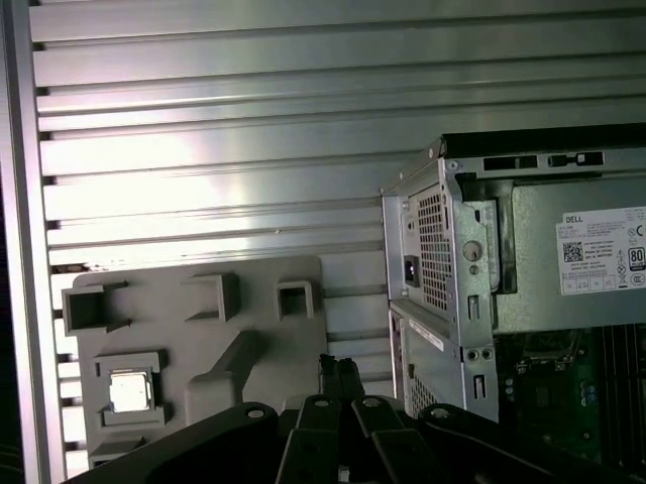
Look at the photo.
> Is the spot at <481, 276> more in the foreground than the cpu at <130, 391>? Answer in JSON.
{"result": true}
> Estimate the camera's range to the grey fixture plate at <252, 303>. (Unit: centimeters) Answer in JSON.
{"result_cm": 35}
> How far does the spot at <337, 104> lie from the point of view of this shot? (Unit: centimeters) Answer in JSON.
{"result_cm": 36}
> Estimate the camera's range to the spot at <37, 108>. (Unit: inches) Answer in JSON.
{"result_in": 14}
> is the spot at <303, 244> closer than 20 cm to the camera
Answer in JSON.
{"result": false}
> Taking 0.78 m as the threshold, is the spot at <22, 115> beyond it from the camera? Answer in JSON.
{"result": false}
